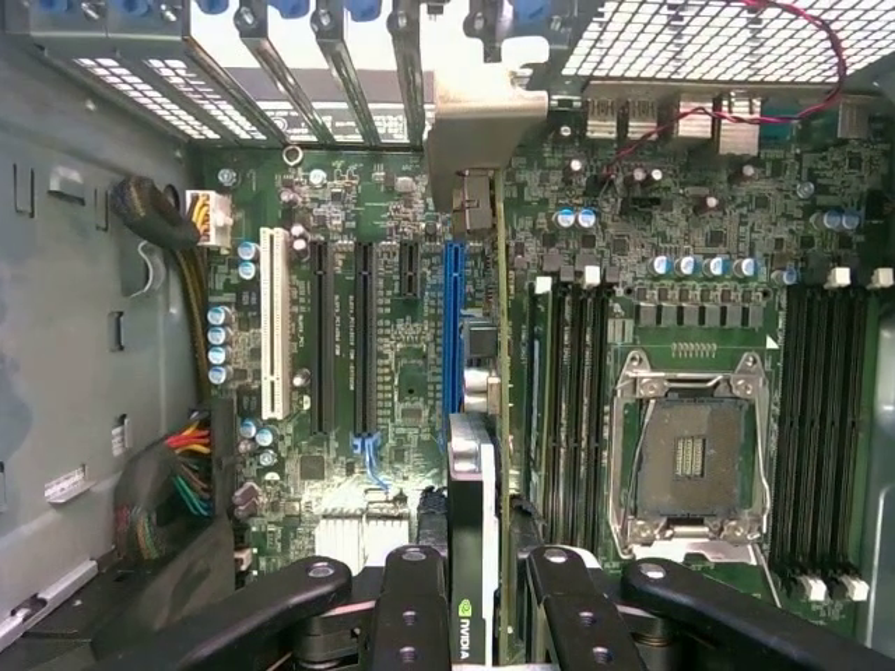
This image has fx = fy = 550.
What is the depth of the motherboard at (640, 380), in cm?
26.5
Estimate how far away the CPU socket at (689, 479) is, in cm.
26.3
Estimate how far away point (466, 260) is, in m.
0.258
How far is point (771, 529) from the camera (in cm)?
27.1
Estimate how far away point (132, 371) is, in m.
0.210
